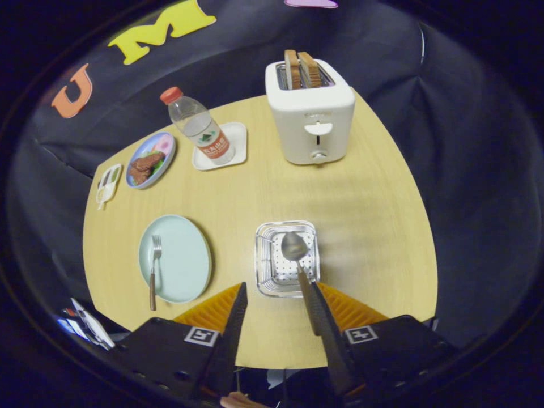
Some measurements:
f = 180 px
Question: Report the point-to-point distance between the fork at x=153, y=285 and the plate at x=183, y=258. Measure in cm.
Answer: Around 11 centimetres

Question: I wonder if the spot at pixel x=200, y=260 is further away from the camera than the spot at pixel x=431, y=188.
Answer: No

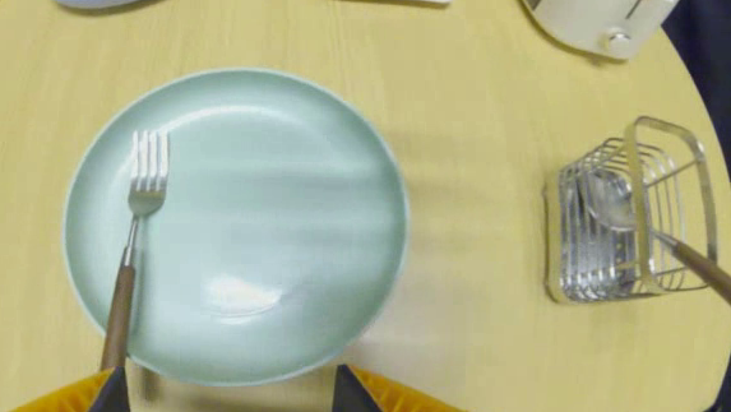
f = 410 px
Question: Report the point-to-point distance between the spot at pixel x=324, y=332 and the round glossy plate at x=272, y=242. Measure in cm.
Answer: Around 7 centimetres

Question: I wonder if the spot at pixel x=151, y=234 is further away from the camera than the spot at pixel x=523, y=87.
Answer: No

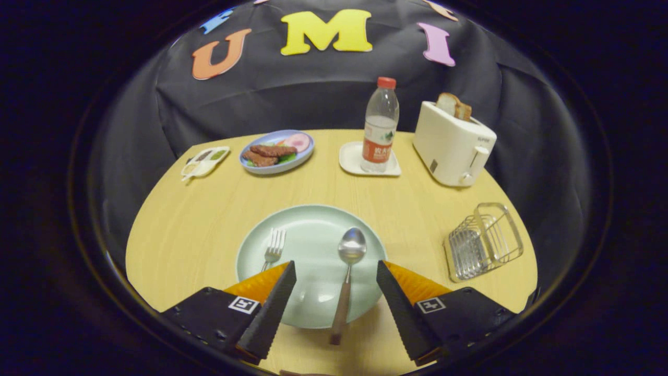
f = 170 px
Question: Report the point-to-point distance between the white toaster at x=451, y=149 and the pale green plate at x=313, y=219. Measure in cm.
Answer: Around 30 centimetres

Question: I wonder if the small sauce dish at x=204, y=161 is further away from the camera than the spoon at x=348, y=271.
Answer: Yes

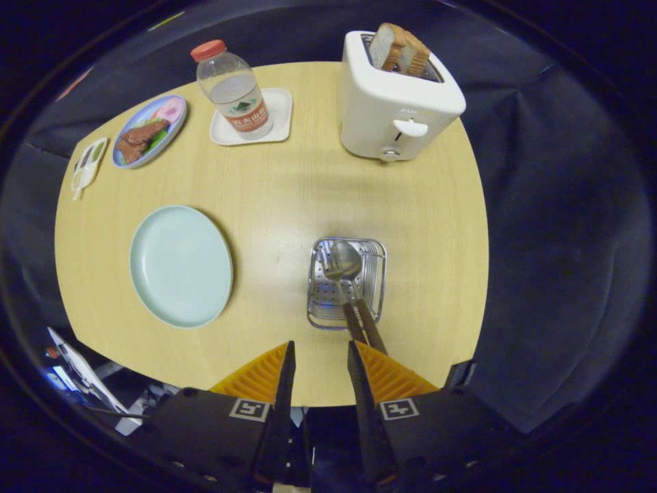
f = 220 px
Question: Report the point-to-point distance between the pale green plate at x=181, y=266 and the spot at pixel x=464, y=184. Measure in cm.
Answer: Around 50 centimetres

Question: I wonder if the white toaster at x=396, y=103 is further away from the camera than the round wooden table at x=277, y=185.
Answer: No

